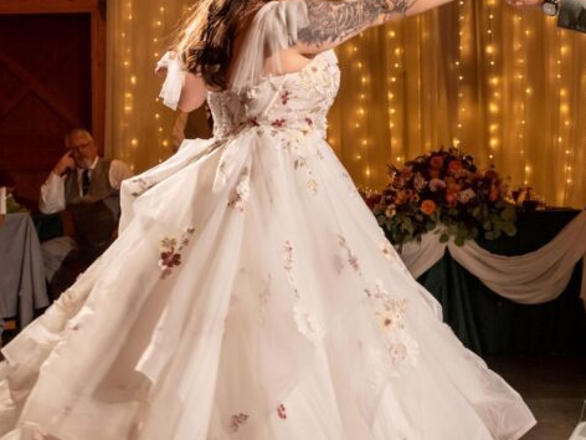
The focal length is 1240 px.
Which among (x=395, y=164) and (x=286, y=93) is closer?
(x=286, y=93)

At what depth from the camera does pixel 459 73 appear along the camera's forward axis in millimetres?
9995

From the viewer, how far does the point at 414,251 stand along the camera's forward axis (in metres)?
6.89

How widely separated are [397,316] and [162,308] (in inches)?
23.4

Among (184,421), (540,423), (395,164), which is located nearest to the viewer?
(184,421)

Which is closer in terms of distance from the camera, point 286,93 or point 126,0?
point 286,93

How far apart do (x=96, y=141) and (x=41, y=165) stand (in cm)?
58

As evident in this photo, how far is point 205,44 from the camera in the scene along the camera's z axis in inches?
132

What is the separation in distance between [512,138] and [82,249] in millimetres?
3770

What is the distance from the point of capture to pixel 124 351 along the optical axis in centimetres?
313

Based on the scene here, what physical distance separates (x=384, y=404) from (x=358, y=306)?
0.25 metres

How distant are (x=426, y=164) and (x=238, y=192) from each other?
3.99 m

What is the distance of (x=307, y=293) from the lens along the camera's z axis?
3.06 metres

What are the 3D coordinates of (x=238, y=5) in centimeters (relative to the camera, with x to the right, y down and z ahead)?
(-15, -58, 336)

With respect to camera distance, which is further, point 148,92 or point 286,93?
point 148,92

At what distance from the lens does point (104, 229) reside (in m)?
8.08

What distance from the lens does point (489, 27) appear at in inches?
394

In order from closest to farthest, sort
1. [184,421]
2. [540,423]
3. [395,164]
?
[184,421] < [540,423] < [395,164]

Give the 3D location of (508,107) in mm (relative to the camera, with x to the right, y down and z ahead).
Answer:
(1753, -914, 9970)

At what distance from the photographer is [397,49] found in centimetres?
1001

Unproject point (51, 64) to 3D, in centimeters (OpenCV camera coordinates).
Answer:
(-205, -133, 1059)

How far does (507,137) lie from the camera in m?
9.97

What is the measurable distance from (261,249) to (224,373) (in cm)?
33
